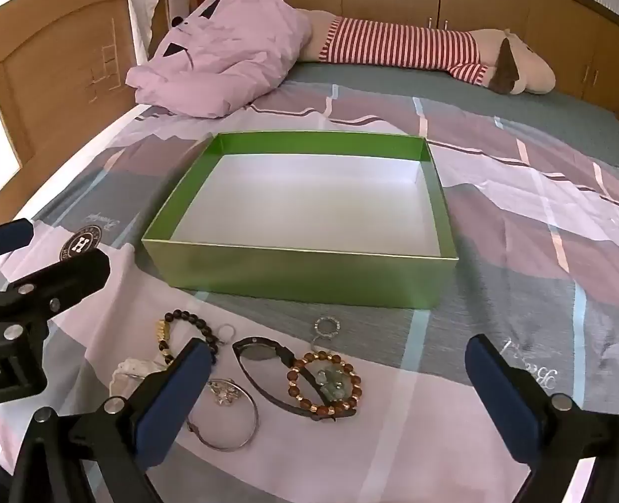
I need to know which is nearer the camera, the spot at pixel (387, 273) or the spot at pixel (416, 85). the spot at pixel (387, 273)
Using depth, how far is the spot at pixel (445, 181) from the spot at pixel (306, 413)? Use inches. ~13.5 in
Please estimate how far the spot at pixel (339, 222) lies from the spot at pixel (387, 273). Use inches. ~5.1 in
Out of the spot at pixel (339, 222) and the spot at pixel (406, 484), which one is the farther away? the spot at pixel (339, 222)
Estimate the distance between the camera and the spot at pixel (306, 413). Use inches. ~8.2 in
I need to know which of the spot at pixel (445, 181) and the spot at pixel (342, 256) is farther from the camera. the spot at pixel (445, 181)
